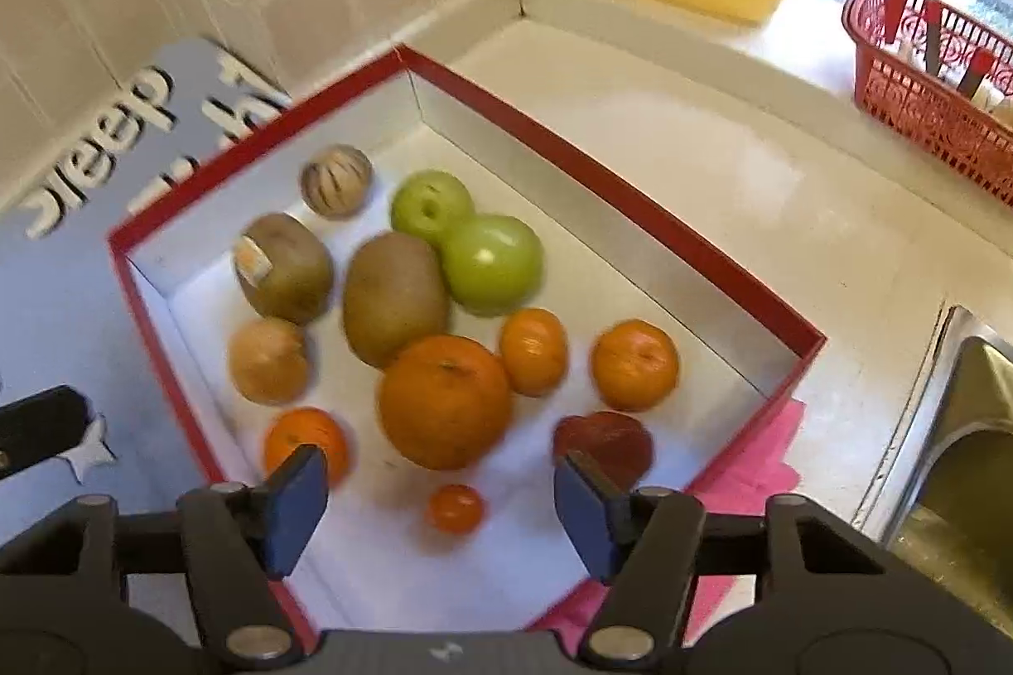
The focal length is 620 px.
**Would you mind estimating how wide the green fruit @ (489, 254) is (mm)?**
48 millimetres

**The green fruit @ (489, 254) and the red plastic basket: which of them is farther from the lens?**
The red plastic basket

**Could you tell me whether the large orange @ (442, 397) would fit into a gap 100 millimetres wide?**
Yes

